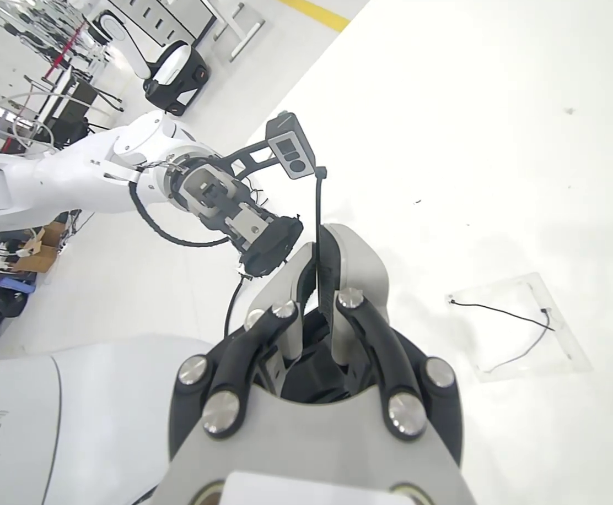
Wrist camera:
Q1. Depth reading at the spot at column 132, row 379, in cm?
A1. Roughly 32.0 centimeters

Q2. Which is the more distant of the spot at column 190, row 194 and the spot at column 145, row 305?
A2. The spot at column 145, row 305

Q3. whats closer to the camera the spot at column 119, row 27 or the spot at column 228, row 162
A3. The spot at column 228, row 162

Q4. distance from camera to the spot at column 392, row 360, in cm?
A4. Roughly 6.9 centimeters

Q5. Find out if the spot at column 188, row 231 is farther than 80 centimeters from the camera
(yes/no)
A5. Yes

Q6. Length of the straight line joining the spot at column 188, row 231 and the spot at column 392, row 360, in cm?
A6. Roughly 212.6 centimeters

